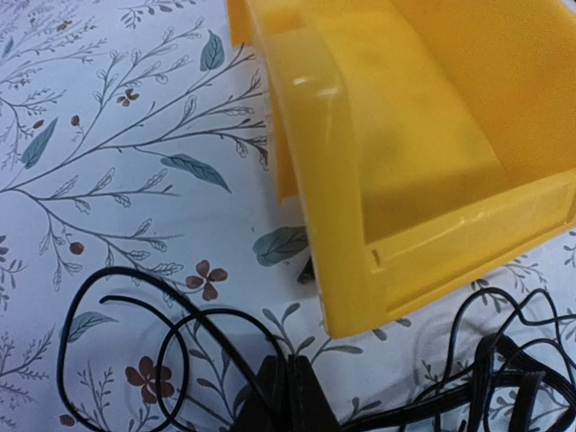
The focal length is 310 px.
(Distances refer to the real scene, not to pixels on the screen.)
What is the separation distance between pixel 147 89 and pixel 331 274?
0.135 metres

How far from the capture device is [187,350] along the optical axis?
0.102 metres

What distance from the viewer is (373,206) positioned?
0.381ft

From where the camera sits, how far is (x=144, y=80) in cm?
14.1

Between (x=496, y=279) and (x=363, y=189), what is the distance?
0.240ft

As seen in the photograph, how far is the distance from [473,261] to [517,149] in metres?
0.073

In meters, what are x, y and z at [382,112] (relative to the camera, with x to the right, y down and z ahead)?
(0.044, -0.046, 0.131)

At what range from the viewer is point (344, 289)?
0.064 meters

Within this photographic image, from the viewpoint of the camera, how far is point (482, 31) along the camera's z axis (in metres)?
0.105

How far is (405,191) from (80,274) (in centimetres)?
14.1

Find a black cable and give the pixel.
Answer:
(126, 271)

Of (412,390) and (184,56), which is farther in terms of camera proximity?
(184,56)

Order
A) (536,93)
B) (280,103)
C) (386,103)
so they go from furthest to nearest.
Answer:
(386,103) → (536,93) → (280,103)

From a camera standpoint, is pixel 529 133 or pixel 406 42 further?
pixel 406 42

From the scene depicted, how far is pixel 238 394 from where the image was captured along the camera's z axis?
0.318 ft

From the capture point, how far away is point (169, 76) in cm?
14.2

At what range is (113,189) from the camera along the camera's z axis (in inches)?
4.78

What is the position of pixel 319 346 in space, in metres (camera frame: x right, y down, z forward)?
(0.012, 0.048, 0.103)
